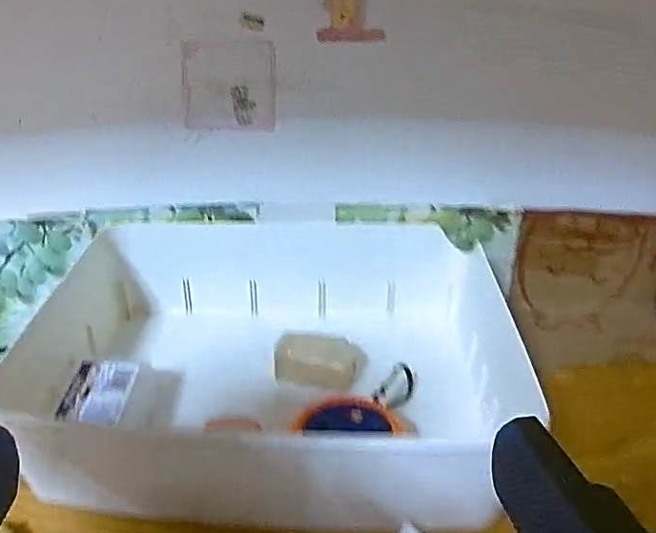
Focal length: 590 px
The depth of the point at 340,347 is 44 centimeters.
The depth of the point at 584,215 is 48 centimeters.
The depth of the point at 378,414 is 36 centimeters.
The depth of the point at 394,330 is 50 centimeters.
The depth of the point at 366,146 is 46 centimeters.
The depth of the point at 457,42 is 42 centimeters.
